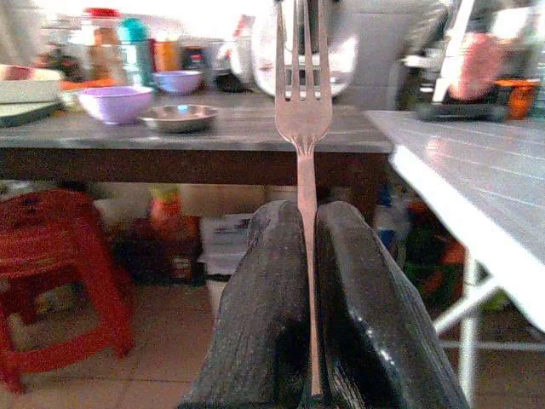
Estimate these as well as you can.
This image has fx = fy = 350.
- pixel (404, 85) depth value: 98.3 centimetres
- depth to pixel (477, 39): 76.9 centimetres
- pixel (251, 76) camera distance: 114.6 centimetres
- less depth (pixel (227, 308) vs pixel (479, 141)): Pixel (227, 308)
